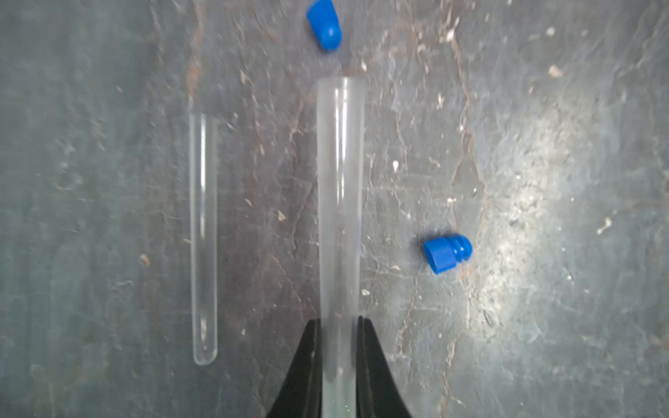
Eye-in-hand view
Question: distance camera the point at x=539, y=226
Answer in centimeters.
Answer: It's about 11.8 centimeters away.

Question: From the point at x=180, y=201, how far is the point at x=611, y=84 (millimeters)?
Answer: About 253 millimeters apart.

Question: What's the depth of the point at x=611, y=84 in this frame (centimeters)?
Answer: Roughly 11.2 centimeters from the viewpoint.

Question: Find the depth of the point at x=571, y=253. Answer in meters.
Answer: That's 0.115 meters.

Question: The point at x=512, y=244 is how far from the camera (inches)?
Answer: Its depth is about 4.8 inches.

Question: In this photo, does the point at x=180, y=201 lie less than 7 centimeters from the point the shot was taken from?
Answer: nope

